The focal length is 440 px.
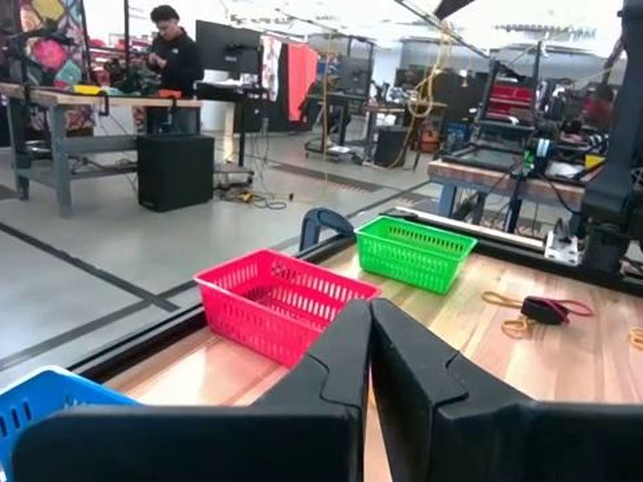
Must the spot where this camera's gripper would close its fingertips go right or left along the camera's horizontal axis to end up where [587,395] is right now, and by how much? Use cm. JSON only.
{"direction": "right", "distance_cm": 23.5}

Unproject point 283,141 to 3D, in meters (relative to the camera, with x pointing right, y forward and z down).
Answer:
(-0.532, 6.118, -1.399)

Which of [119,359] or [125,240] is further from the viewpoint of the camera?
[125,240]

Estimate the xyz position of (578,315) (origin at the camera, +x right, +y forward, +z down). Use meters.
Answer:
(0.335, 0.554, 0.097)

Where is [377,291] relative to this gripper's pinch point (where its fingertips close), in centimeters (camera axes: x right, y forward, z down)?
(4.3, 32.9, 3.1)

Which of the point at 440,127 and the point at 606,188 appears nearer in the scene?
the point at 606,188

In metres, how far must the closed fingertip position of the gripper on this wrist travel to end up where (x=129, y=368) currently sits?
0.319

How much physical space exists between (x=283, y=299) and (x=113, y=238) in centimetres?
274.3

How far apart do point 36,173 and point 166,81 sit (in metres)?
1.220

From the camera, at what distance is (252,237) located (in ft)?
10.479

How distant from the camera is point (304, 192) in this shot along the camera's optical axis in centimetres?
454.9

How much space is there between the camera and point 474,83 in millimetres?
4846

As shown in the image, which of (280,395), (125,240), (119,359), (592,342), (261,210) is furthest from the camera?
(261,210)

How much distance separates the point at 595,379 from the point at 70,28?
4.260m

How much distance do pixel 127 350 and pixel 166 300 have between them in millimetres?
1957

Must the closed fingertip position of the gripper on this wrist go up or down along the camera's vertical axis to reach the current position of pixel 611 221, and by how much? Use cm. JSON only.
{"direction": "up", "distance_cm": 4.9}

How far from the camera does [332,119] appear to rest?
18.150ft

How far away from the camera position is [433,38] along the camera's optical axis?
15.554 ft

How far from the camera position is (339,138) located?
18.312ft

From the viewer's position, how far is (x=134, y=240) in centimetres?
289.9

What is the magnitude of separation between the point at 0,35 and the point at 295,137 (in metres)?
3.309

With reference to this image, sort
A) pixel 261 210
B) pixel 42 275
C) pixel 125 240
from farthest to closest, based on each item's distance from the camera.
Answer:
pixel 261 210 > pixel 125 240 > pixel 42 275

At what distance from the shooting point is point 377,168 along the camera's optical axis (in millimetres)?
5735

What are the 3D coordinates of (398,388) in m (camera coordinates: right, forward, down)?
(0.014, 0.076, 0.026)

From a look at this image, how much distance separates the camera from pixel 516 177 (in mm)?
1639

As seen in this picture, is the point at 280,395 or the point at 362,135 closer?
the point at 280,395

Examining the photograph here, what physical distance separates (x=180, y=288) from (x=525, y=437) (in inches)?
95.88
